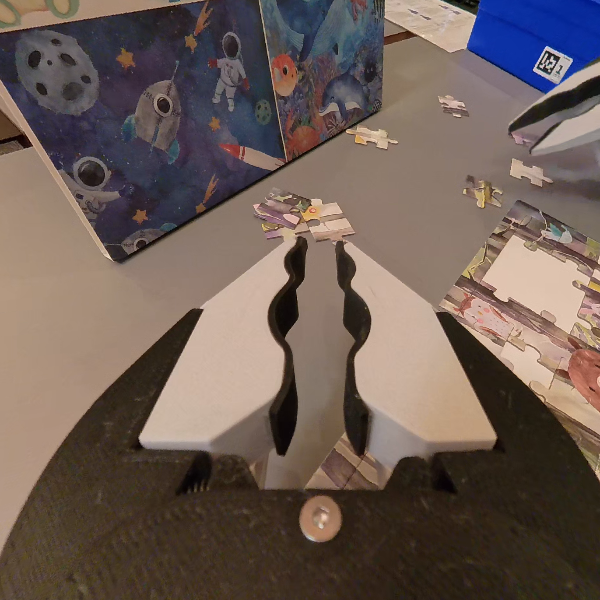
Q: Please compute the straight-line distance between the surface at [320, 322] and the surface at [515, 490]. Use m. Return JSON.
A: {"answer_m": 0.152}
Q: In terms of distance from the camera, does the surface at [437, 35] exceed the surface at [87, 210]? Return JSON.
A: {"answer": true}
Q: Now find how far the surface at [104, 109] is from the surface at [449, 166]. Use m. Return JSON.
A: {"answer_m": 0.273}
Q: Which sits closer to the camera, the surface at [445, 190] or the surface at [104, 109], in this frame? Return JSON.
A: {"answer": "surface at [104, 109]"}
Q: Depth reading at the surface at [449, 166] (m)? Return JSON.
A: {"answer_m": 0.311}
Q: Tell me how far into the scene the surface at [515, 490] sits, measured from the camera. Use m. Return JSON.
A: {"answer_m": 0.057}
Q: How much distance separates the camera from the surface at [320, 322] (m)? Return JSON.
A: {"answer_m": 0.206}
